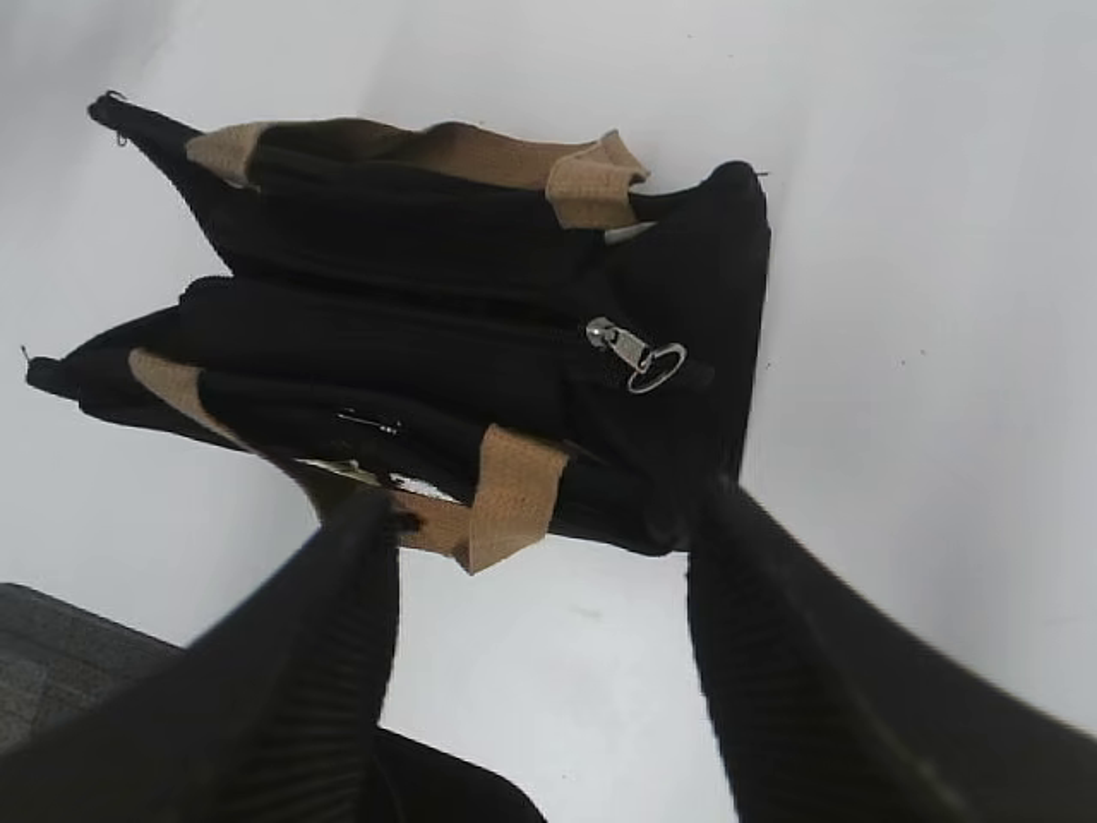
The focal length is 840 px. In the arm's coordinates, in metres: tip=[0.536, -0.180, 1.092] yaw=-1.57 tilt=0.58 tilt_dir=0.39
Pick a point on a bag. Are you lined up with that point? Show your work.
Bag: at (446, 367)
Going straight down, the gripper lands at: (681, 497)
Error right in the image ~ -0.058 m
Error up in the image ~ 0.044 m
Image right, in the arm's axes = (cos(yaw), sin(yaw)) = (cos(-1.57), sin(-1.57)) = (0.001, -1.000)
Image up, in the arm's axes = (-sin(yaw), cos(yaw)) = (1.000, 0.001)
Move = error right * image right + error up * image up = -0.058 * (0.001, -1.000) + 0.044 * (1.000, 0.001) = (0.044, 0.058) m
Target = tip + move = (0.536, -0.180) + (0.044, 0.058) = (0.580, -0.122) m
Distance to move = sqrt(0.044**2 + 0.058**2) = 0.073 m
Lined up (within 0.02 m)? 0.073 >= 0.02, so no
